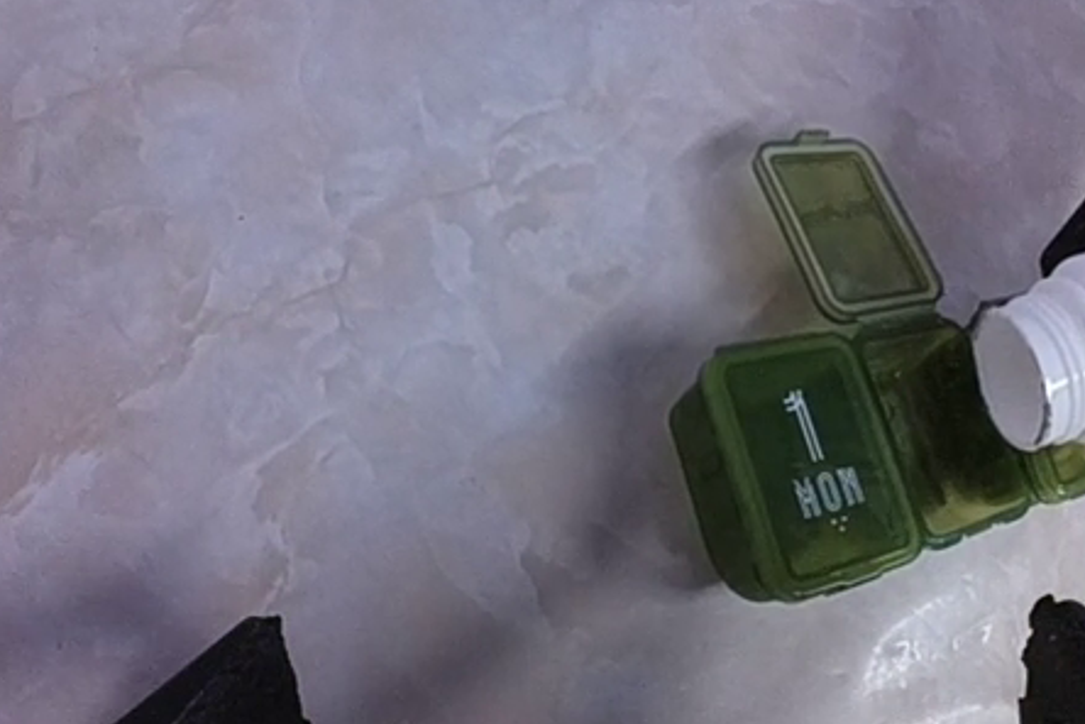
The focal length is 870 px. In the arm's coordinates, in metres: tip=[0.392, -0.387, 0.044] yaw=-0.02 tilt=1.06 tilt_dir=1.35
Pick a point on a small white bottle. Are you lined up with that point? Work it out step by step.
Small white bottle: at (1078, 355)
Where the gripper would land if it went straight down: (587, 684)
Gap right in the image ≈ 0.064 m
Gap up in the image ≈ 0.041 m
Image right, in the arm's axes = (cos(yaw), sin(yaw)) = (cos(-0.02), sin(-0.02)) = (1.000, -0.020)
Image up, in the arm's axes = (-sin(yaw), cos(yaw)) = (0.020, 1.000)
Move = gap right × image right + gap up × image up = 0.064 × (1.000, -0.020) + 0.041 × (0.020, 1.000) = (0.065, 0.040) m
Goal = tip + move = (0.392, -0.387) + (0.065, 0.040) = (0.457, -0.347) m
Distance to move = √(0.065² + 0.040²) = 0.076 m
Lined up (within 0.02 m)? 0.076 ≥ 0.02, so no
